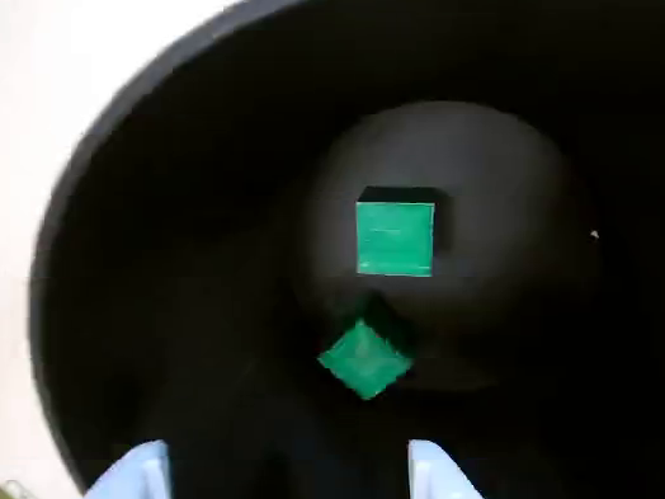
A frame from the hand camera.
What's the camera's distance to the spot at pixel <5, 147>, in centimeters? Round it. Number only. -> 15
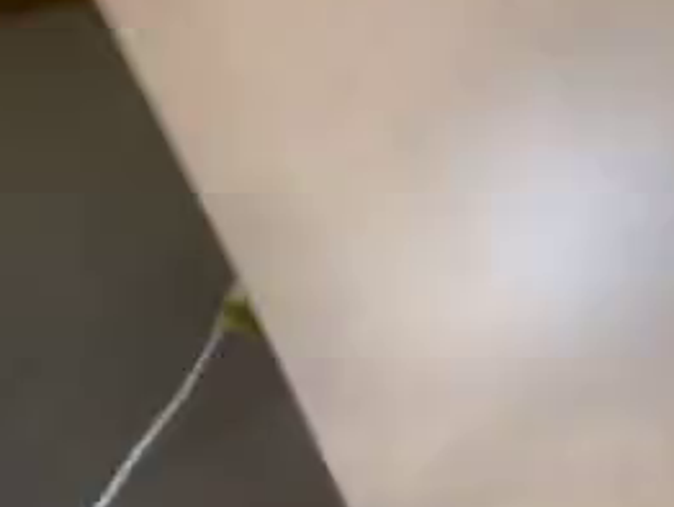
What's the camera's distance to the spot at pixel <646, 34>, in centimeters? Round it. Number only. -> 19
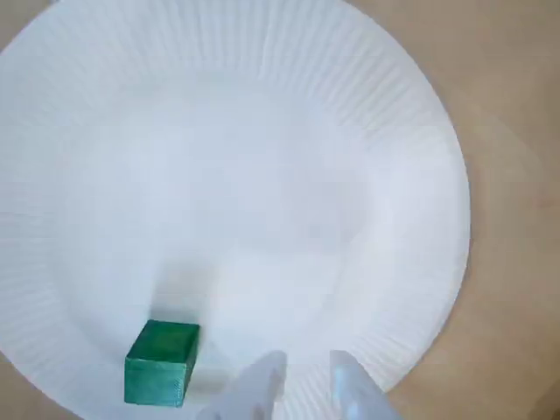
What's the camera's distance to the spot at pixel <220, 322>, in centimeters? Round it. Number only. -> 14
